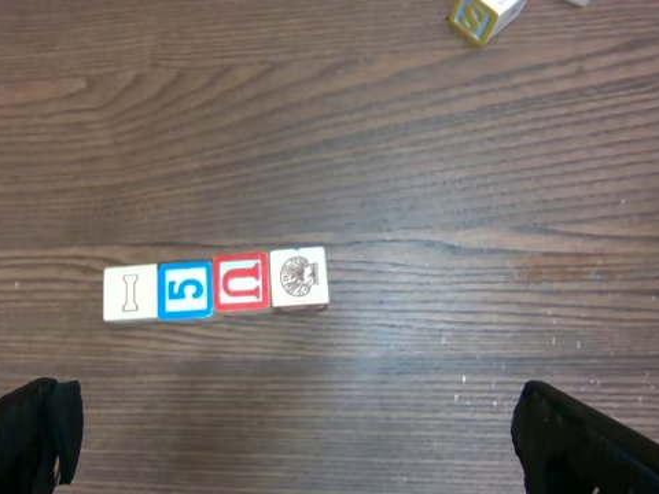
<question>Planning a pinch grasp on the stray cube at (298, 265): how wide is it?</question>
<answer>2.9 cm.</answer>
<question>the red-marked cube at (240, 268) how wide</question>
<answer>2.9 cm.</answer>
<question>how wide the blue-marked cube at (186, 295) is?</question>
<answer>2.9 cm.</answer>
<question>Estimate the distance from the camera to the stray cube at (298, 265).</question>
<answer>23.4 cm.</answer>
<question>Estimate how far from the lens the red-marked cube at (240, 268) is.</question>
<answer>23.6 cm.</answer>
